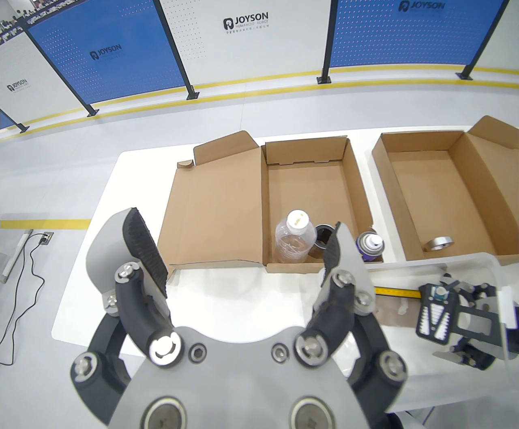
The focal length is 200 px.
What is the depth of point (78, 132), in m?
2.290
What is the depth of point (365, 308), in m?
0.080
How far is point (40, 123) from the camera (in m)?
2.620
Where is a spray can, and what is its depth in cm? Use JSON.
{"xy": [370, 243], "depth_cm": 31.5}
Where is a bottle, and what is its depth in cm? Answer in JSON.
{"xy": [296, 234], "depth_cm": 28.1}
